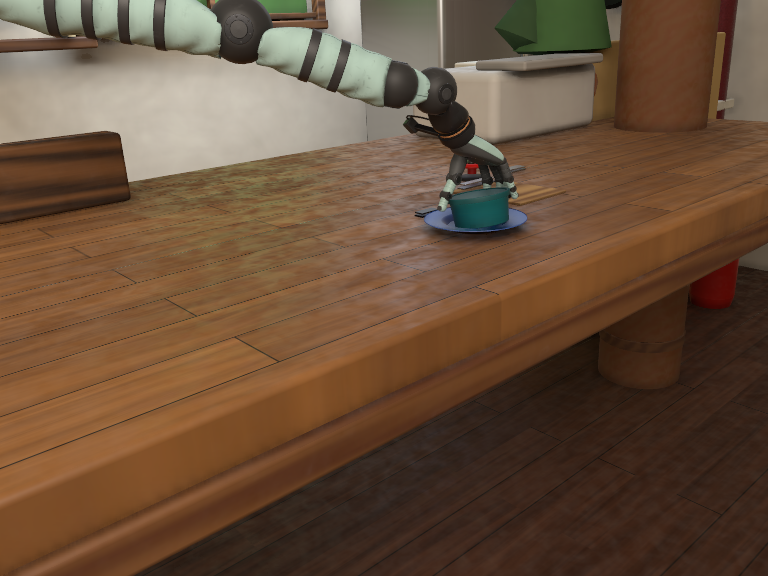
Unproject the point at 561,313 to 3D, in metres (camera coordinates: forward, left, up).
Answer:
(1.077, -0.273, -0.039)

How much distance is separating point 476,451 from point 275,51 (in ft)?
5.19

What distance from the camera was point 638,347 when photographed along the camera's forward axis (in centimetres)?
254.9

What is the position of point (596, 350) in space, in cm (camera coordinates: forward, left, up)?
(292.8, -88.8, -26.1)

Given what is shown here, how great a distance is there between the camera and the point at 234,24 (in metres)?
1.01

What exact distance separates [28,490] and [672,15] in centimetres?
221.5

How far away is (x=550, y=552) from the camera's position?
182.1 centimetres

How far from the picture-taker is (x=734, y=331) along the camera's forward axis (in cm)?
304.2

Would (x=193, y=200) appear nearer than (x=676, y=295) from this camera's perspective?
Yes

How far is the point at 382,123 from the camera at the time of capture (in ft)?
13.27

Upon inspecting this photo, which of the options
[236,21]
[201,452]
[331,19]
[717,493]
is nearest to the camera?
[201,452]

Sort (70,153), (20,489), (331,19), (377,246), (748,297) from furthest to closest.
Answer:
1. (331,19)
2. (748,297)
3. (70,153)
4. (377,246)
5. (20,489)

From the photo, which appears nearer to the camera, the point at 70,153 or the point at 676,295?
the point at 70,153

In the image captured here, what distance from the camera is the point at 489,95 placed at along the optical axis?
212.8 cm

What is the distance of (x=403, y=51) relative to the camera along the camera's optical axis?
12.364 ft

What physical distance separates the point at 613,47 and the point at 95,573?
254.0cm

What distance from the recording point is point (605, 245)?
3.808ft

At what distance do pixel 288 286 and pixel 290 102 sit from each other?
3.17 metres

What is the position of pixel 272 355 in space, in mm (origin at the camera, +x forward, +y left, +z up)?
(818, 130, -79)

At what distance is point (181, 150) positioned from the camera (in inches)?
143.29

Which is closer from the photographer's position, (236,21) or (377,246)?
(236,21)

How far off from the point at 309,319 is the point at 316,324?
21mm

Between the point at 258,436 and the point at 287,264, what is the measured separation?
0.45 metres
